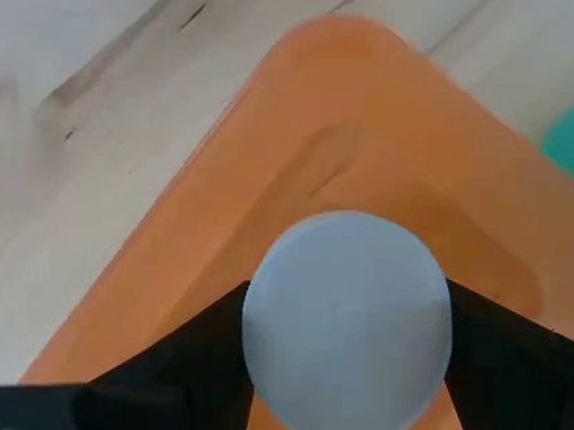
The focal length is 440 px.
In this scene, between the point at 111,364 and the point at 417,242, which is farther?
the point at 111,364

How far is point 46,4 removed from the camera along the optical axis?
6.93 inches

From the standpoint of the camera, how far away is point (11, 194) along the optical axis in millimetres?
181

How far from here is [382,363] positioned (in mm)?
85

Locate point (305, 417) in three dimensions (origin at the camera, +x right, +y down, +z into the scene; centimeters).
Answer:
(0.4, 4.0, 8.4)

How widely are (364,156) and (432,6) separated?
0.060m

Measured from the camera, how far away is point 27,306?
182 millimetres

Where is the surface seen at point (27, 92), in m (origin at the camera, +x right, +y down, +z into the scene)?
(-0.103, -0.049, 0.178)

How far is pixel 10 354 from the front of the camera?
0.183m

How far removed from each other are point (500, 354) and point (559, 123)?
119 mm

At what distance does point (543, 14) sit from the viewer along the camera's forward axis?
0.507 feet

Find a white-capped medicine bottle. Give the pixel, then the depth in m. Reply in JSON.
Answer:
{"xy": [345, 329], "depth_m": 0.085}

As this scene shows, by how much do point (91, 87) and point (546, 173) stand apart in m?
0.176

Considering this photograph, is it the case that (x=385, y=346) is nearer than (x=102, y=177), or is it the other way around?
(x=385, y=346)

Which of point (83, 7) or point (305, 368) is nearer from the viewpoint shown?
point (305, 368)

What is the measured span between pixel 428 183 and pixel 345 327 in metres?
0.092

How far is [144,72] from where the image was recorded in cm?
17.2

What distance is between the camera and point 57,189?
0.178 meters
